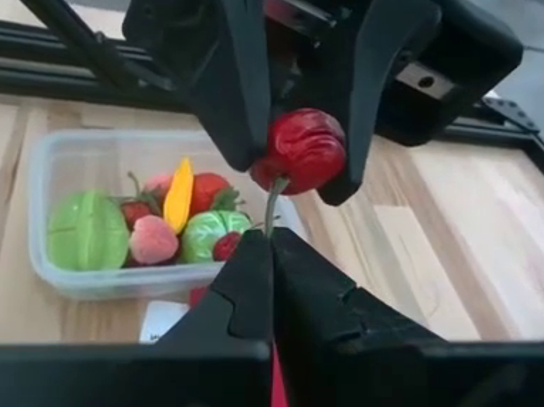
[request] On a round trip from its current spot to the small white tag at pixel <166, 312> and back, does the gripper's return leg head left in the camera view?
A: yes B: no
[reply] B
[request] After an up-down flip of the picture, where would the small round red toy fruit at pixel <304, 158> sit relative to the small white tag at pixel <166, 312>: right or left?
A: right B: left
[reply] A
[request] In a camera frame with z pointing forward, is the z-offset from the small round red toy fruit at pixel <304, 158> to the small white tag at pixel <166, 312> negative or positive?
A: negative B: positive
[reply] B
